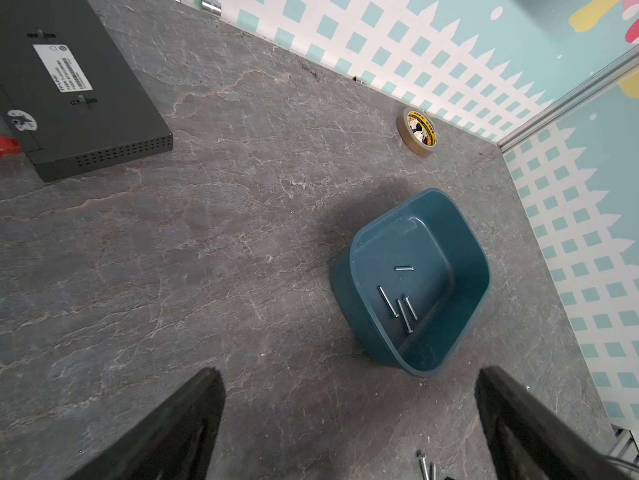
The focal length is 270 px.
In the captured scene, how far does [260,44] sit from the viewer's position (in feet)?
1.325

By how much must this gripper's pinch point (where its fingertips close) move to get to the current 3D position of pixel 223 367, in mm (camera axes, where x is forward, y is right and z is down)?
(149, -92, 56)

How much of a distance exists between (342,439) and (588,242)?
756 millimetres

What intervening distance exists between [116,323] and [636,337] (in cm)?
92.4

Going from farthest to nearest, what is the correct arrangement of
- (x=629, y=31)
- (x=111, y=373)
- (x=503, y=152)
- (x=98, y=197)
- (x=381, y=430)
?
(x=503, y=152), (x=629, y=31), (x=381, y=430), (x=98, y=197), (x=111, y=373)

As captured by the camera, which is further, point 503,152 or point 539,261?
point 503,152

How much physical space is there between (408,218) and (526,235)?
0.428 metres

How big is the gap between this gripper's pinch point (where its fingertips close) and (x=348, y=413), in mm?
219

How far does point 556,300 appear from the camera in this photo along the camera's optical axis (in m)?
0.583

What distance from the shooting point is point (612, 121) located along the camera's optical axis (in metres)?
0.568

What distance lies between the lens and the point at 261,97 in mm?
372

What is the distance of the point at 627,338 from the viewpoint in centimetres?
54.1

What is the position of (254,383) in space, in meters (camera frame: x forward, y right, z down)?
(0.251, -0.057, 0.120)

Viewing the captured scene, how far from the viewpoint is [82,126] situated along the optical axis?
237mm

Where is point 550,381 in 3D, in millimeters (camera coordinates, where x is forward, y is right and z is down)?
(463, 433, 247)

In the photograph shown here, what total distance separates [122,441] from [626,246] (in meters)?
0.891

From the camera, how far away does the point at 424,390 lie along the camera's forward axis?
33.0cm

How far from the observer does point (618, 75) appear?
555mm

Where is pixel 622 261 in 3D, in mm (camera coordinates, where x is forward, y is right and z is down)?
(551, 702, 47)

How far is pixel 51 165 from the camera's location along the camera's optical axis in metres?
0.223

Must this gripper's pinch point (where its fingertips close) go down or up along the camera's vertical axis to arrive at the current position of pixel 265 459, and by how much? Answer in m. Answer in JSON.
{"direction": "down", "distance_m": 0.125}

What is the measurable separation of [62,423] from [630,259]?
37.14 inches

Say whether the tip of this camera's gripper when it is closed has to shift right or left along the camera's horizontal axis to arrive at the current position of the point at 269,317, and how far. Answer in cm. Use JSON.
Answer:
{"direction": "left", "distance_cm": 5.8}

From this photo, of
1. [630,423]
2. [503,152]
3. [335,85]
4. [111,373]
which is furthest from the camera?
[503,152]

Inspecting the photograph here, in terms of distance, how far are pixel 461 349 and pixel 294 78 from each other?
46.2cm

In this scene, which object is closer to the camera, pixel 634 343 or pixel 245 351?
pixel 245 351

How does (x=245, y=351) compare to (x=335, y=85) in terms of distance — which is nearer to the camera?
(x=245, y=351)
